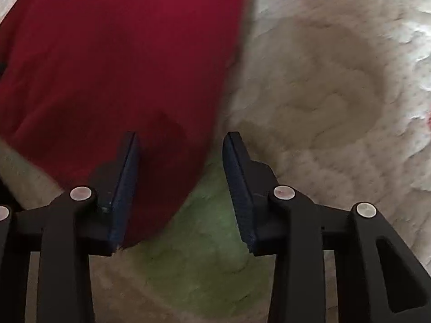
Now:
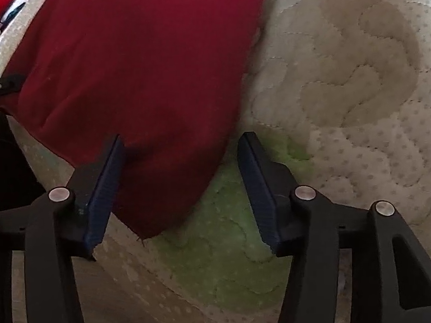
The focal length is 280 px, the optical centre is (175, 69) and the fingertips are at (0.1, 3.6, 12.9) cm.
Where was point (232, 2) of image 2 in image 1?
[210, 24]
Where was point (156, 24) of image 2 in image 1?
[133, 40]
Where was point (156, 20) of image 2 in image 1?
[133, 36]
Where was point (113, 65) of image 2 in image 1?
[88, 79]
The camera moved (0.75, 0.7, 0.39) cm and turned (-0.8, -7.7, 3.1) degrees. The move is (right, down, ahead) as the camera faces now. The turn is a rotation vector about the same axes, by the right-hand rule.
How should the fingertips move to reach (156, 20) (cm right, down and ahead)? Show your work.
Match in image 1: (133, 36)
Lens distortion: too large to triangulate
Estimated depth ~ 17.8 cm
Right of the camera = (x - centre x) * depth / focal length = (156 - 175) * 17.8 / 280 = -1.2 cm
Down from the camera = (y - centre y) * depth / focal length = (20 - 69) * 17.8 / 280 = -3.1 cm
Offset = (right, down, depth) - fingertips = (-1.2, -3.1, 17.8) - (0.1, 3.6, 12.9) = (-1.3, -6.7, 4.9) cm
Would the fingertips close on that exact spot? no
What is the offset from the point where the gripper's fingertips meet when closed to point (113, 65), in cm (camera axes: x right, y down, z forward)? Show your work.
Match in image 1: (88, 79)
Lens distortion: too large to triangulate
Estimated depth ~ 18.0 cm
Right of the camera = (x - centre x) * depth / focal length = (113 - 175) * 18.0 / 280 = -4.0 cm
Down from the camera = (y - centre y) * depth / focal length = (65 - 69) * 18.0 / 280 = -0.3 cm
Offset = (right, down, depth) - fingertips = (-4.0, -0.3, 18.0) - (0.1, 3.6, 12.9) = (-4.1, -3.9, 5.1) cm
Would the fingertips close on that exact spot? no
